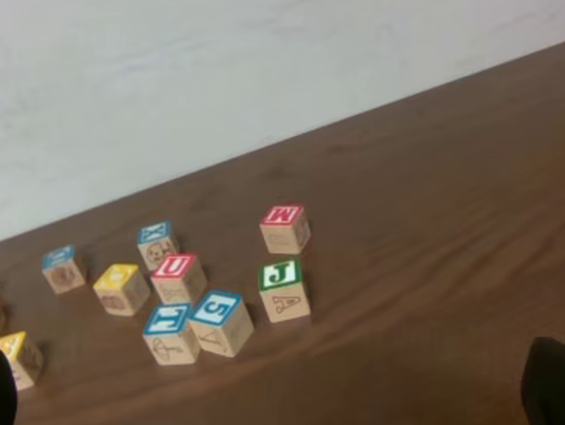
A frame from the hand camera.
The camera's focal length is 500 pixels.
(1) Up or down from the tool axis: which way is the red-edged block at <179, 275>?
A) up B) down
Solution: B) down
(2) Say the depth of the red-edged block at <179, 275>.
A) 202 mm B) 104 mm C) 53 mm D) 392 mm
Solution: D) 392 mm
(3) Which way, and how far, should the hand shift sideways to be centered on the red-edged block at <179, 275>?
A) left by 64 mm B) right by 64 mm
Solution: A) left by 64 mm
